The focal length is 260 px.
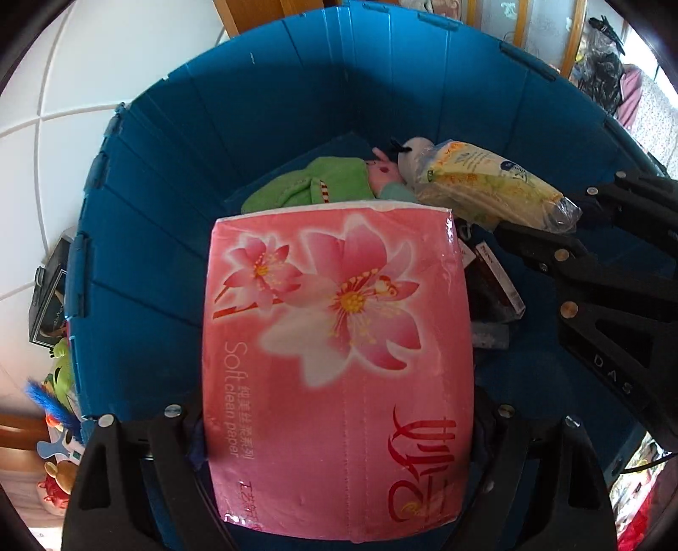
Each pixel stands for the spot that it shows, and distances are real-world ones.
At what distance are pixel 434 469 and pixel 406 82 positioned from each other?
1.194 feet

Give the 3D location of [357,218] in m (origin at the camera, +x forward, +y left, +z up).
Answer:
(0.087, -0.007, 0.023)

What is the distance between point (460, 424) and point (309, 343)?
5.8cm

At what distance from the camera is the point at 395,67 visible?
23.3cm

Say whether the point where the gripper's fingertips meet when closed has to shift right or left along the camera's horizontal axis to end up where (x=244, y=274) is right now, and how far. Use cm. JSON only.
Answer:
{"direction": "left", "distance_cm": 3.2}

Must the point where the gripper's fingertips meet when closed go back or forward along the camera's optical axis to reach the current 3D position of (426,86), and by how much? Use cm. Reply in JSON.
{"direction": "forward", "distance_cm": 9.5}

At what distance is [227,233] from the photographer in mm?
89

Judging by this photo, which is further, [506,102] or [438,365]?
[506,102]

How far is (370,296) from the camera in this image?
0.265 feet

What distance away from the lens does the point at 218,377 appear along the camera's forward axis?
0.078 meters

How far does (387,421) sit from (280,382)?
36 millimetres

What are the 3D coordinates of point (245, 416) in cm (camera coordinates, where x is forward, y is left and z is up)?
(7.5, 3.0, -4.3)

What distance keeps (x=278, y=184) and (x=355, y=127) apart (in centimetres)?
17.6

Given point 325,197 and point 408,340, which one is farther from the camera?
point 325,197

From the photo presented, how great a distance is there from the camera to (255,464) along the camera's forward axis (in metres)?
0.070

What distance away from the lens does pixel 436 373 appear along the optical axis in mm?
76

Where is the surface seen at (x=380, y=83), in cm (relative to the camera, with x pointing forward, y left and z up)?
(27.4, -5.9, 27.8)

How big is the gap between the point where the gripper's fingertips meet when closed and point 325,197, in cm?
24.6

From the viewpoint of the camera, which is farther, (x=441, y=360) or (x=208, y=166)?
(x=208, y=166)

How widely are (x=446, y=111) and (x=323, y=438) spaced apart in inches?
12.79

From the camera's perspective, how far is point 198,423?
0.240ft

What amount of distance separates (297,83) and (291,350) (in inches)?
16.27

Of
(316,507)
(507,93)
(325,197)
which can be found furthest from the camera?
(325,197)

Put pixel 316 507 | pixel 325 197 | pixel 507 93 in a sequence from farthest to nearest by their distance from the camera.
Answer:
1. pixel 325 197
2. pixel 507 93
3. pixel 316 507

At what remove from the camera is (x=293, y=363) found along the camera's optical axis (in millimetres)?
78

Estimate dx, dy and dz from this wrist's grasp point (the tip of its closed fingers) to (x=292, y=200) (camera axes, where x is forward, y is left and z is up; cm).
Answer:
(21.6, 6.2, 15.4)

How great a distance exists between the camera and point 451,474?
6.7 cm
